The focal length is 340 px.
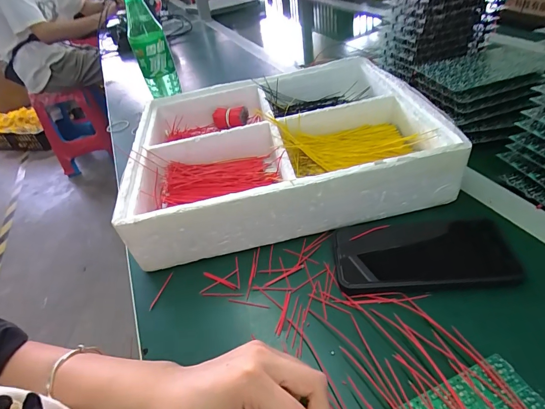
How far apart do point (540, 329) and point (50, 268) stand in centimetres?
189.7

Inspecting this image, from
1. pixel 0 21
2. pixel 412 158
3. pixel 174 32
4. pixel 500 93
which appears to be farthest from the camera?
pixel 0 21

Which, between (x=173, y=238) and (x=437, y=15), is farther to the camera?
(x=437, y=15)

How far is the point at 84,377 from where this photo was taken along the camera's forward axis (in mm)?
263

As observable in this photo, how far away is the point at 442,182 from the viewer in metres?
0.370

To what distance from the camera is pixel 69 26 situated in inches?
78.72

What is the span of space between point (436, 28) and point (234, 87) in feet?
1.136

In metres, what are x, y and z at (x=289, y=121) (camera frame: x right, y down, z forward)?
(0.023, -0.114, 0.472)

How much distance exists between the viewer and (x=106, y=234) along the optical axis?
5.741ft

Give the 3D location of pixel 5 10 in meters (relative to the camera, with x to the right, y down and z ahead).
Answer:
(-1.345, -0.975, 1.715)

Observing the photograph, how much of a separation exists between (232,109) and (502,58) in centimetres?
41.4

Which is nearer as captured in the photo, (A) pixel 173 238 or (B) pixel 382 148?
(A) pixel 173 238

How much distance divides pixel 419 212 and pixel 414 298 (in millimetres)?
116

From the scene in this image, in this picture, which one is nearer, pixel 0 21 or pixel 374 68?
pixel 374 68

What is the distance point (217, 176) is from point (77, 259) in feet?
5.069

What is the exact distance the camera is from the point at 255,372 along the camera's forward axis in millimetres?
212

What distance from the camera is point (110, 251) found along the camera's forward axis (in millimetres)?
1703

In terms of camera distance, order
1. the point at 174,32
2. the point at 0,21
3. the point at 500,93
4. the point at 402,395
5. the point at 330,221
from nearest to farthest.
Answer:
the point at 402,395
the point at 330,221
the point at 500,93
the point at 174,32
the point at 0,21

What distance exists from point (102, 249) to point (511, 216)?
1756 millimetres

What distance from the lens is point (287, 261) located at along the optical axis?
37.2cm

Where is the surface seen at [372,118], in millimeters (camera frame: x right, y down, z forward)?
(141, -121, 481)

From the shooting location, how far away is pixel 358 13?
1.249m

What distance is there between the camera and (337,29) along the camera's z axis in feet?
4.649
